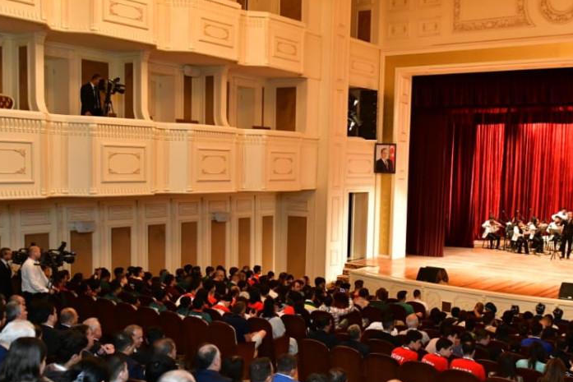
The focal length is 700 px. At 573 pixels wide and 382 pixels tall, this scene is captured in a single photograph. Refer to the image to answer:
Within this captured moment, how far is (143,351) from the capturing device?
632cm

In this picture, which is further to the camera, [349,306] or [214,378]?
[349,306]

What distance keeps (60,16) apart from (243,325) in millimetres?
7176

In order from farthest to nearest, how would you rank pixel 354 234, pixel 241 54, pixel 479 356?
pixel 354 234 > pixel 241 54 > pixel 479 356

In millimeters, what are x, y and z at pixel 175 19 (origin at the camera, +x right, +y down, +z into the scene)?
(-2188, -3390, 14226)

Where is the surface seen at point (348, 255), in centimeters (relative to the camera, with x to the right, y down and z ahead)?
(169, 176, 1904)

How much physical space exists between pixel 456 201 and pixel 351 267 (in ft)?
20.5

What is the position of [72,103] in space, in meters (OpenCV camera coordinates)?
(-4.17, -1.70, 14.02)

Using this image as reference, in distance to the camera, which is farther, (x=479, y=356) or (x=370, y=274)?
(x=370, y=274)

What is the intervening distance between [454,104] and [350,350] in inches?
518

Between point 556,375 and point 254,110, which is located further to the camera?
point 254,110

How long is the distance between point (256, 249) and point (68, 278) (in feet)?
18.5

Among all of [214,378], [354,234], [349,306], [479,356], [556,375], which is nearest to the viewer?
[214,378]

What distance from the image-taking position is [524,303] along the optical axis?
1343 centimetres

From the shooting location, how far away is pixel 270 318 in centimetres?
838

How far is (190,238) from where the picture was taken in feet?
53.1

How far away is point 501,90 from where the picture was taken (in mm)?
18180

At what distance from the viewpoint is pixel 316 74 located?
17.3 metres

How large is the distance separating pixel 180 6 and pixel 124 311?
7688 millimetres

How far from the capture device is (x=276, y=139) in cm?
1628

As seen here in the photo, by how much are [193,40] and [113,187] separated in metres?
3.52

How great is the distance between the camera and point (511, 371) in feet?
21.6

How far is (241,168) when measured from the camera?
15.7 metres
